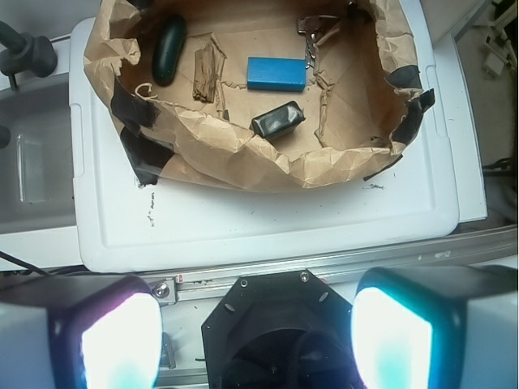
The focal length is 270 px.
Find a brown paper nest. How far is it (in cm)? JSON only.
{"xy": [235, 154], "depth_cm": 17.4}
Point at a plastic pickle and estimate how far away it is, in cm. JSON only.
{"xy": [169, 49], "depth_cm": 27.6}
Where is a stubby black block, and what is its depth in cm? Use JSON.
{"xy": [278, 120], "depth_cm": 25.3}
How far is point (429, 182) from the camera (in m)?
0.284
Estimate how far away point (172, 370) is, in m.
0.279
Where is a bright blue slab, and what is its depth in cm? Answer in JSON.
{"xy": [276, 73], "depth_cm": 27.9}
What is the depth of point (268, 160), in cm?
17.2
